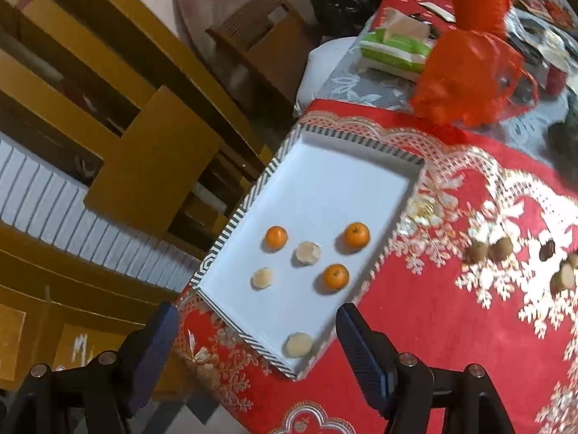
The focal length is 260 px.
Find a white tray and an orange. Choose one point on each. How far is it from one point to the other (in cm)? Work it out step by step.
White tray: pixel (327, 180), depth ≈ 38.3 cm
Orange: pixel (336, 275), depth ≈ 29.2 cm
Difference across the image ≈ 13.3 cm
Depth difference = 38.3 - 29.2 = 9.1 cm
Straight-line distance = sqrt(difference across the image^2 + depth difference^2) = sqrt(13.3^2 + 9.1^2) = 16.1 cm
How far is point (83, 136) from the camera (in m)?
0.520
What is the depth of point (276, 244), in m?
0.364
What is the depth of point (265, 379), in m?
0.313
